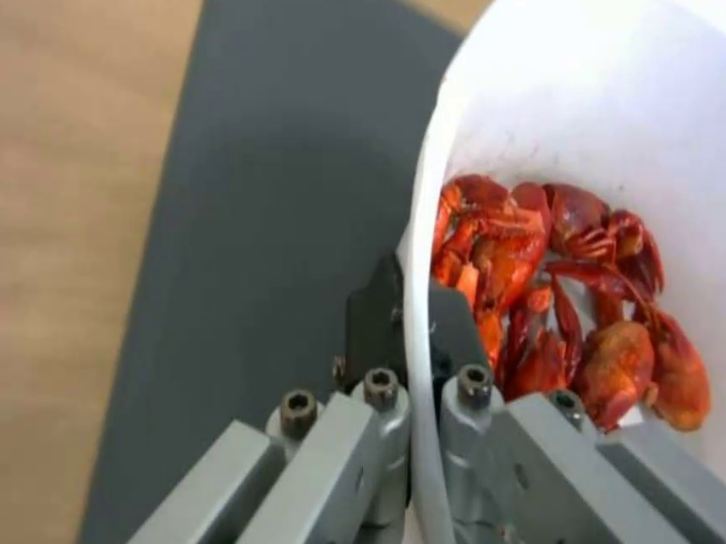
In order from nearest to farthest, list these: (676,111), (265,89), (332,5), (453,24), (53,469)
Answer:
1. (53,469)
2. (676,111)
3. (265,89)
4. (332,5)
5. (453,24)

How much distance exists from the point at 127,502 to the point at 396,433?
0.130m

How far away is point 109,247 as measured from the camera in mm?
195

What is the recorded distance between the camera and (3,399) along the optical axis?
6.31 inches

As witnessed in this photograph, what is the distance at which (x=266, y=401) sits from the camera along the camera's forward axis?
0.653 feet

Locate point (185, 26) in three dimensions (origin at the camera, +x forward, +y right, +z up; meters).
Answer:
(0.255, -0.110, 0.114)

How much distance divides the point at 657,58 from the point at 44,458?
28.9 cm

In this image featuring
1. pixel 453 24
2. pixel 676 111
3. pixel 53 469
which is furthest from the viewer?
pixel 453 24

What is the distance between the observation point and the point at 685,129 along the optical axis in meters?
0.198

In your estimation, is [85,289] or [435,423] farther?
[85,289]

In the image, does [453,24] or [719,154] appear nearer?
[719,154]

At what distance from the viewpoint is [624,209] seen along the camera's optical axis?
22.6 cm

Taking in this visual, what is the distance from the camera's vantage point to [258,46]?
270mm

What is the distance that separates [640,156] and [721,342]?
3.21 inches

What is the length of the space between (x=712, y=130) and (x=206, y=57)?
0.270m

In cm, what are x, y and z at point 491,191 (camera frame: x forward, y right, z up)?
(20.6, 6.4, 3.0)

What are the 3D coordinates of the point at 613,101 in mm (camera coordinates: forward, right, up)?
(200, 122, 63)

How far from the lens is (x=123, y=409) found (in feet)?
0.567

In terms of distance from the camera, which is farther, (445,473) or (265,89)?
(265,89)

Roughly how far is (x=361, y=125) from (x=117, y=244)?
162 mm

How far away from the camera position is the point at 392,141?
0.964 ft

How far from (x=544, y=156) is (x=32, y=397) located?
25.2cm

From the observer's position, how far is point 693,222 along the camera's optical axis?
8.31 inches
